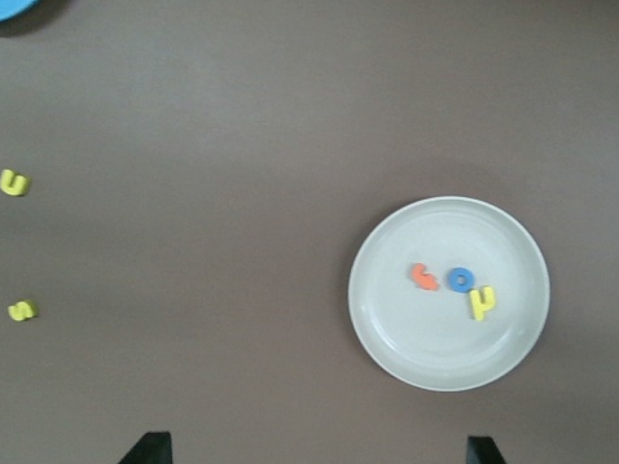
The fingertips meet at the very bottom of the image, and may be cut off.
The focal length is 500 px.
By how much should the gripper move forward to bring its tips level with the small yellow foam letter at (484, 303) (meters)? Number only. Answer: 0.348
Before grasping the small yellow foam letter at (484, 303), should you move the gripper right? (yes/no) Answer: yes
